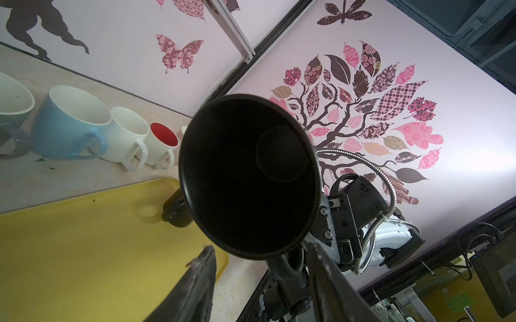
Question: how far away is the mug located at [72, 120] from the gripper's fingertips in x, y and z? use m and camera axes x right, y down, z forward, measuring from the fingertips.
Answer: (-0.292, -0.100, 0.184)

